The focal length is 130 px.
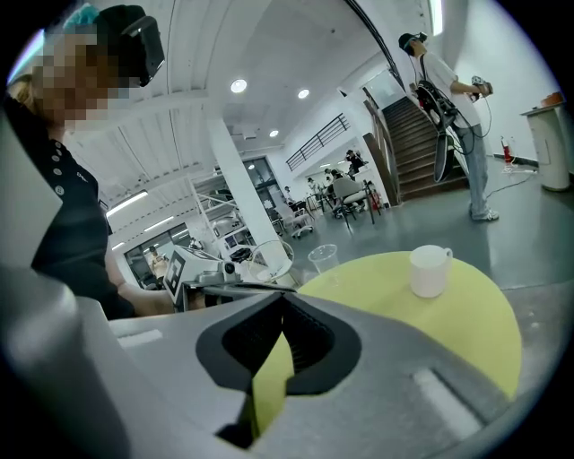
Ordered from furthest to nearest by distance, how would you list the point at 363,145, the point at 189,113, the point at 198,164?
the point at 198,164
the point at 363,145
the point at 189,113

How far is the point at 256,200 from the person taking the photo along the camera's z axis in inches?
66.50

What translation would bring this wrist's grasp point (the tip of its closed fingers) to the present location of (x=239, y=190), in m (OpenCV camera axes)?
(-0.553, -0.510, 1.534)

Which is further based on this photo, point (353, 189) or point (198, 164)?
point (198, 164)

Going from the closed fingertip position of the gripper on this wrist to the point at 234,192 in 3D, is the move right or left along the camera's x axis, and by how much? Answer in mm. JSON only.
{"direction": "left", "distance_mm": 621}

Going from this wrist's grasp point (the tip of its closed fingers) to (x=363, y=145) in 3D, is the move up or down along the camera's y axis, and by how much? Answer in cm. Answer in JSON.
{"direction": "up", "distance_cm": 143.1}

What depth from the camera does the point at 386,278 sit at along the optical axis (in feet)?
1.048

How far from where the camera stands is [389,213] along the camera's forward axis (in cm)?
176.3

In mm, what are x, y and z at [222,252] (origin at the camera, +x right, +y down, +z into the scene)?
(-781, 328, 1628)

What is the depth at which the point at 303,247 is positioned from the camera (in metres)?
2.297

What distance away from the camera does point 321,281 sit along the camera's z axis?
466mm

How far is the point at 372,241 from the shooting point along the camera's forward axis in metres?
1.372

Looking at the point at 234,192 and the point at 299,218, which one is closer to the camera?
the point at 234,192

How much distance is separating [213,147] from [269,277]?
5.805 ft

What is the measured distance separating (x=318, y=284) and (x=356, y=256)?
3.444 feet

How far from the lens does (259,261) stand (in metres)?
1.944

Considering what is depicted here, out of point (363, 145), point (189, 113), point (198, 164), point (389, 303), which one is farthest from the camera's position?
point (198, 164)

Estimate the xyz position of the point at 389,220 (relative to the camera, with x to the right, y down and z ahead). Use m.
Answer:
(1.424, -0.076, 1.568)

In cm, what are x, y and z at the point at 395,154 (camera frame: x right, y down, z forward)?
(251.0, -162.0, 233.2)

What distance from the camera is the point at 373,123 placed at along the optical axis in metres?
2.372

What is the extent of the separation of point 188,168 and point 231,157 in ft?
6.002

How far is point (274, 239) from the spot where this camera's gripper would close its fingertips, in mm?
1639

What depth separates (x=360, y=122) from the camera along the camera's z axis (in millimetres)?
1981

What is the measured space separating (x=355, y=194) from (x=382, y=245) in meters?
1.053

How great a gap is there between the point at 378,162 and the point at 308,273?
2.054m

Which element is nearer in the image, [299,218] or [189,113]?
[189,113]

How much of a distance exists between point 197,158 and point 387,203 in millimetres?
3826
